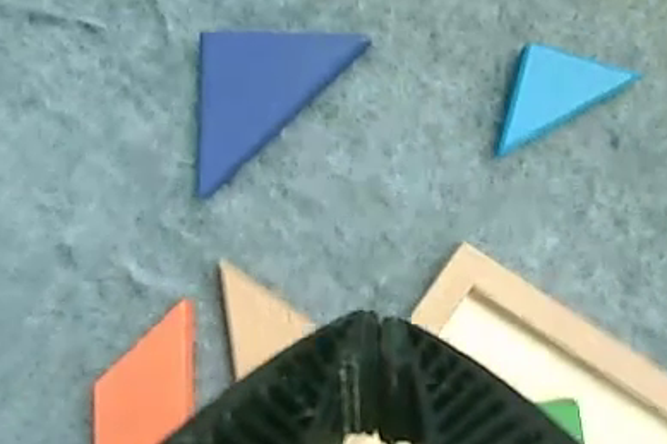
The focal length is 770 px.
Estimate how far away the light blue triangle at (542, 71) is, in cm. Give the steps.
Actual span ≈ 2.4 cm
Endpoints: (527, 44), (569, 120)
Span in pixels = √((569 - 527)² + (120 - 44)²) = 87 px
Depth = focal length × actual span / span in pixels = 770 × 2.4 / 87 = 21.2 cm
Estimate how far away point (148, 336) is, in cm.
21.2
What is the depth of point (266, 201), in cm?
22.2
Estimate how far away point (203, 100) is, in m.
0.214
